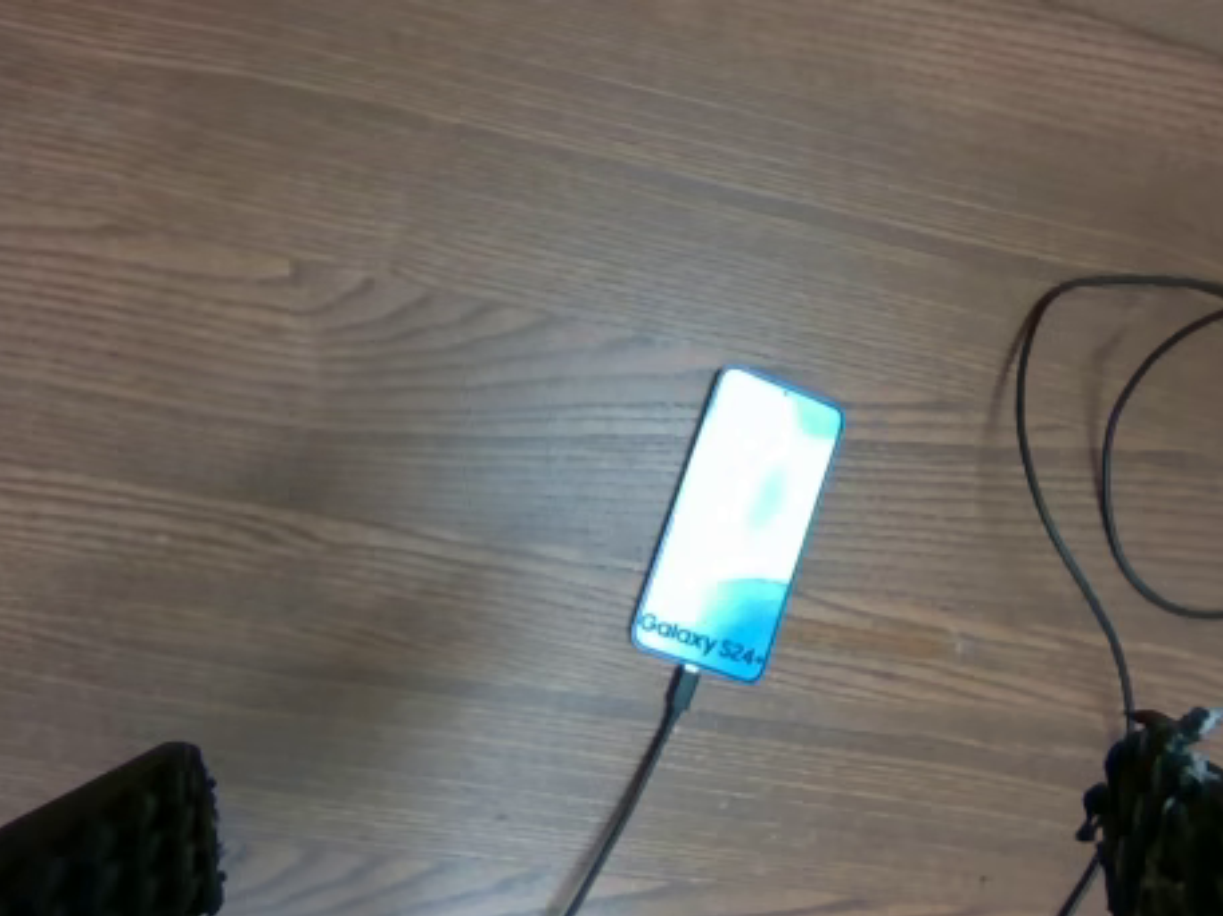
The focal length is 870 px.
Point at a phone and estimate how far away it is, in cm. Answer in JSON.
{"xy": [723, 571], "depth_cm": 46.2}
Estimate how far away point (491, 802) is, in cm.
44.1
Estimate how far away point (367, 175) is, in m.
0.44
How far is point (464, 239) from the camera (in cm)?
45.0
